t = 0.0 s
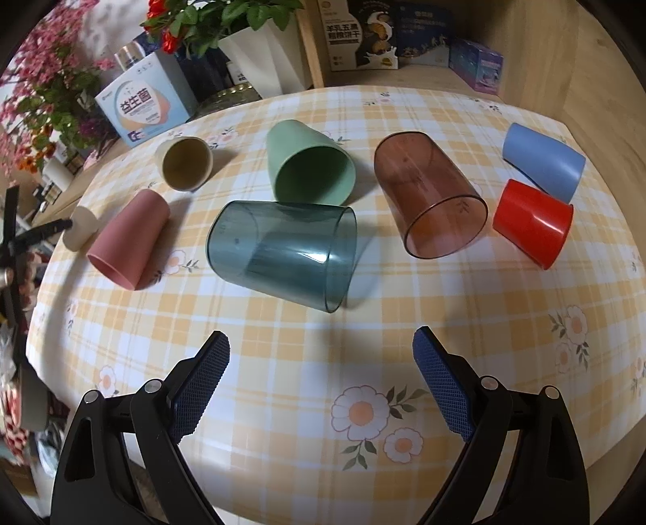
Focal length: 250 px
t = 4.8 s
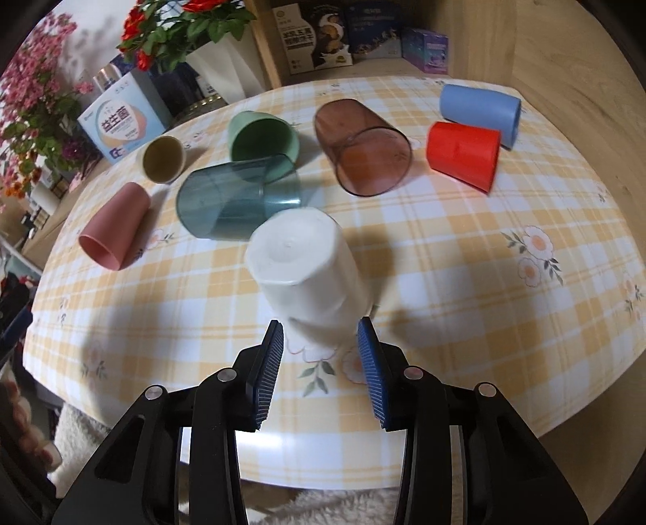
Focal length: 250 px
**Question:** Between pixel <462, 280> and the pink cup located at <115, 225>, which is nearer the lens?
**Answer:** pixel <462, 280>

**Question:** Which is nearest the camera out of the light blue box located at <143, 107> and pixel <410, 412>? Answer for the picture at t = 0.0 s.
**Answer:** pixel <410, 412>

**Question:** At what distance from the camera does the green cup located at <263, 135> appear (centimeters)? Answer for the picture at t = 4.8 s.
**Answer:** 24.9 centimetres

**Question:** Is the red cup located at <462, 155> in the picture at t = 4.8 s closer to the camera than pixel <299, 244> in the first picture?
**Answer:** no

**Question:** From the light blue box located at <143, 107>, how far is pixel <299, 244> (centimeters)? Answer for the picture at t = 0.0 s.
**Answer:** 69.0 centimetres

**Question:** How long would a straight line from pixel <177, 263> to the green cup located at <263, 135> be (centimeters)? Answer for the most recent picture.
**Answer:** 16.9 centimetres

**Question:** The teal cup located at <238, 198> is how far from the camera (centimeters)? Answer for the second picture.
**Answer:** 16.4 centimetres

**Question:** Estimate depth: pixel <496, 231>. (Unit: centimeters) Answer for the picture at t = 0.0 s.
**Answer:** 18.7 centimetres

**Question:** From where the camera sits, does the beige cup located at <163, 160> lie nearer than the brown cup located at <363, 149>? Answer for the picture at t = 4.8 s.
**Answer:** no

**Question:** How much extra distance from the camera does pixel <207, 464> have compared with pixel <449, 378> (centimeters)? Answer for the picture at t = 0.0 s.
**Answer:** 6.0 centimetres

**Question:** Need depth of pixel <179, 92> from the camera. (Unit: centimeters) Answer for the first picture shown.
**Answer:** 43.8 centimetres

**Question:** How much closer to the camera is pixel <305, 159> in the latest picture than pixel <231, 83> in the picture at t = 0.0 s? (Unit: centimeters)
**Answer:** 30.7 centimetres

